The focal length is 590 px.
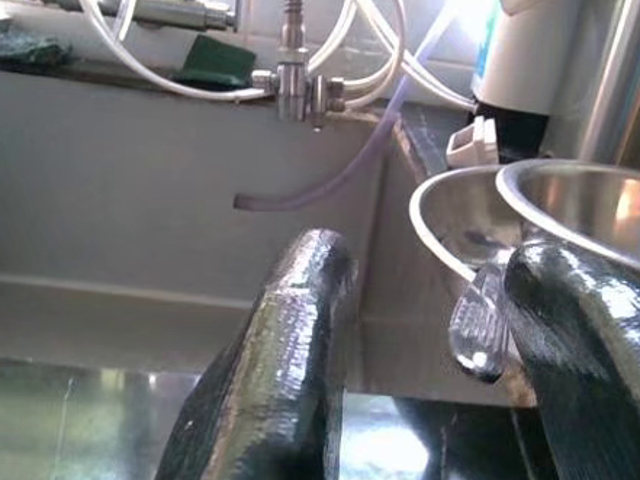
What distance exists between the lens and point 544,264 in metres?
0.085

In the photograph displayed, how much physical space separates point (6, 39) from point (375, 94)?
35.3cm

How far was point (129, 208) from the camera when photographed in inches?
23.51

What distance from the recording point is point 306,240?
95 millimetres

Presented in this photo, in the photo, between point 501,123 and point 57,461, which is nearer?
point 57,461

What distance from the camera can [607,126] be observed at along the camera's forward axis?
14.25 inches

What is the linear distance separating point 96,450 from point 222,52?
51.0 centimetres

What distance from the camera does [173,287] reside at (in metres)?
0.632

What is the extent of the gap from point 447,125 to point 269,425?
477 millimetres

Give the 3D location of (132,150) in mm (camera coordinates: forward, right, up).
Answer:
(572, -180, 88)

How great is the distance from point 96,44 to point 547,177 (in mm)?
474

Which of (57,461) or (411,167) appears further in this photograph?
(411,167)

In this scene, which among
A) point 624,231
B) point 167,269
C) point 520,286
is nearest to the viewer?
point 520,286

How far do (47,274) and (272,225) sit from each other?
9.62 inches

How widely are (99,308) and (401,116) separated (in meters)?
0.360

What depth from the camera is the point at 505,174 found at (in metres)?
0.225

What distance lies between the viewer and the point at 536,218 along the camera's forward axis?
195 mm

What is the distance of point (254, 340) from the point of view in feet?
0.221

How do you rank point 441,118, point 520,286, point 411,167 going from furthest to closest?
point 441,118
point 411,167
point 520,286

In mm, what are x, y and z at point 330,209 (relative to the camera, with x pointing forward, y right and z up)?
(590, 11, 31)

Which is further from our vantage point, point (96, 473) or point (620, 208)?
point (620, 208)

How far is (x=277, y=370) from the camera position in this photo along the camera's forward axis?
0.205 feet

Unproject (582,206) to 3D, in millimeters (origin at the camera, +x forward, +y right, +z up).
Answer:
(243, 112, 14)
